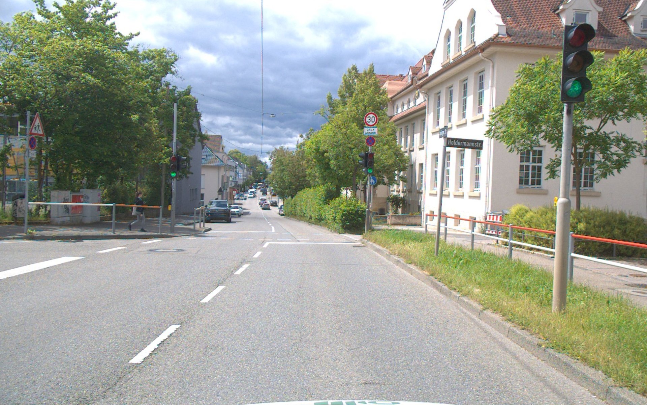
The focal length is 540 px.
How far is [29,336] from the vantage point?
6071mm

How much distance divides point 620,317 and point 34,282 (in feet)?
29.9

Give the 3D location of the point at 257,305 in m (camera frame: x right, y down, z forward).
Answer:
(-1.02, 1.46, 7.83)

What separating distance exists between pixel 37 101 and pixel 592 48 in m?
22.8

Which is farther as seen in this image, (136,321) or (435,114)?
(435,114)

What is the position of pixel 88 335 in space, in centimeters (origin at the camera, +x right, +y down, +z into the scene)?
(-270, 146, 611)

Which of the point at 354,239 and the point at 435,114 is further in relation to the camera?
the point at 435,114

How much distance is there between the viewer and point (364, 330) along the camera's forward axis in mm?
6354

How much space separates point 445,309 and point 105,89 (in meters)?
20.7

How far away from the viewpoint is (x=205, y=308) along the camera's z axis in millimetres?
7689

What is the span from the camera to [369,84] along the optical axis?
4975cm

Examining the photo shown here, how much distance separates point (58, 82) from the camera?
2259 cm

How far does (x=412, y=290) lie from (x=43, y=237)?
1295 cm

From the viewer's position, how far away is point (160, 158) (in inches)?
1528

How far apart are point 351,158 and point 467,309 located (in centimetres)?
2017

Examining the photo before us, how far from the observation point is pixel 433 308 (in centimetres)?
792

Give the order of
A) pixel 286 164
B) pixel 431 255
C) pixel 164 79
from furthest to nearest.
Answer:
pixel 286 164
pixel 164 79
pixel 431 255

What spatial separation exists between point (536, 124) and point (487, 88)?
45.6ft

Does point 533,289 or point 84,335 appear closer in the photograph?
point 84,335

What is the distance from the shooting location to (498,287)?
8.20 metres

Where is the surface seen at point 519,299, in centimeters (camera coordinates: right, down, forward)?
(255, 127, 727)

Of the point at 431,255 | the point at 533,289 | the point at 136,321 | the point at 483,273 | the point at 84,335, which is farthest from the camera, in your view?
the point at 431,255

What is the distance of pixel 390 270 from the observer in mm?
12165
